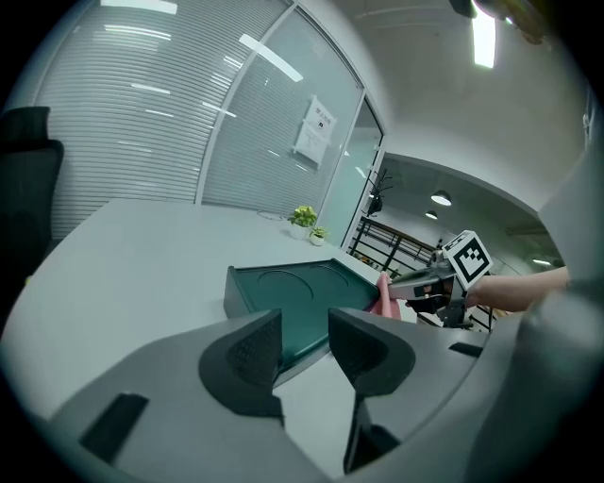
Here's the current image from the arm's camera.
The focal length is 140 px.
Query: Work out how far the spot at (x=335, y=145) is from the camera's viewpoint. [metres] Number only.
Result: 1.2
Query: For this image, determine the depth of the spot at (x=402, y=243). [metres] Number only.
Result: 2.0
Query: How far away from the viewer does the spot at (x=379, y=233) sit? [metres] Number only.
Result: 2.2
